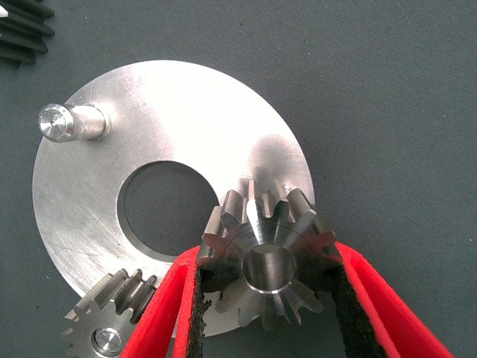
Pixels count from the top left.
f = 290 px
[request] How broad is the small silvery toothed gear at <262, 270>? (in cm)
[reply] ~3.8cm
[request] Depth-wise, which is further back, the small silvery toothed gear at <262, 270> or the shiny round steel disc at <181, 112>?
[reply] the shiny round steel disc
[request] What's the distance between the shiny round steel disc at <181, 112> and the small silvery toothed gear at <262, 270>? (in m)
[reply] ~0.079m
